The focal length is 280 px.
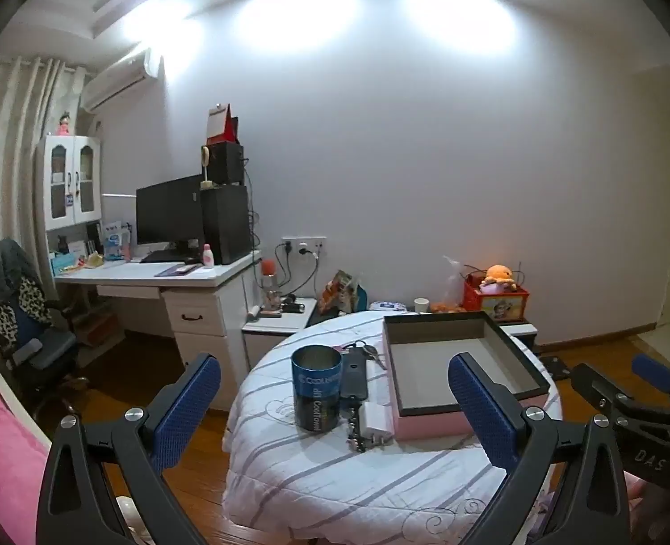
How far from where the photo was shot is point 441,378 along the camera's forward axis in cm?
43.6

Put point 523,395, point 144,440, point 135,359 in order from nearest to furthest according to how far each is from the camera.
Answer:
point 144,440 → point 523,395 → point 135,359

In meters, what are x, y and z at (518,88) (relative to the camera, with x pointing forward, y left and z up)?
(1.095, -1.102, 1.101)

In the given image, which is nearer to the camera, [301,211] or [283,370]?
[283,370]

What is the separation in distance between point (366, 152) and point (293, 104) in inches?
19.41

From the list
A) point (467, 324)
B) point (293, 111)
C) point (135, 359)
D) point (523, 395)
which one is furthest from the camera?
point (135, 359)

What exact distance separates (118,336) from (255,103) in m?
2.172

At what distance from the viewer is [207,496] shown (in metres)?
0.736

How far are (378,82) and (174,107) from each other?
4.307 ft

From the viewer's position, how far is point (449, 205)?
4.419 feet

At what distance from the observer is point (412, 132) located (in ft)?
4.178

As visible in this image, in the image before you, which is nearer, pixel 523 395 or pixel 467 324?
pixel 523 395

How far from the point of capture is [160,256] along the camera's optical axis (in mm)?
1421

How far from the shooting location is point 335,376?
32.2 cm

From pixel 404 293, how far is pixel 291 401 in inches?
46.97

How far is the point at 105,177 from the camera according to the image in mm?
1554

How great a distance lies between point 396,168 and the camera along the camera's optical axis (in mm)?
1334

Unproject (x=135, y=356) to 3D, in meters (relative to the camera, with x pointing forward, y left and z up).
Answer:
(1.656, 1.553, -0.654)

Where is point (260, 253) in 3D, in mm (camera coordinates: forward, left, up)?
(1515, 421, 109)

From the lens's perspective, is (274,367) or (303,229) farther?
(303,229)

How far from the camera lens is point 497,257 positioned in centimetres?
137.8

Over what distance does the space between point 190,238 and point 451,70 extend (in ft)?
5.776

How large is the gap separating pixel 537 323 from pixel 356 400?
1.708 meters
